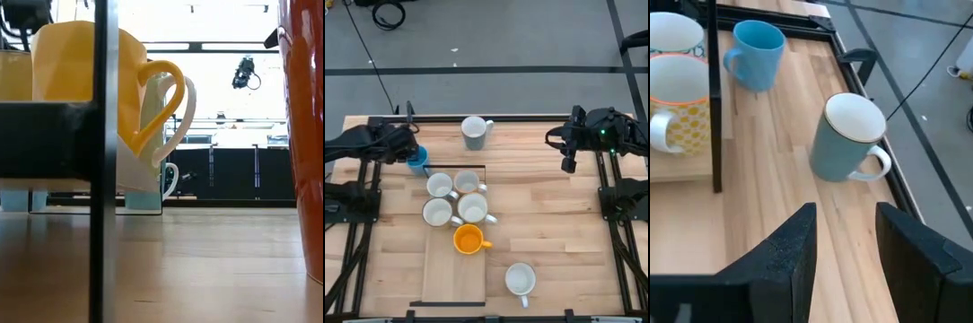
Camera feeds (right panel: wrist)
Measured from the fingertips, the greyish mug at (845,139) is 28.3 cm away.
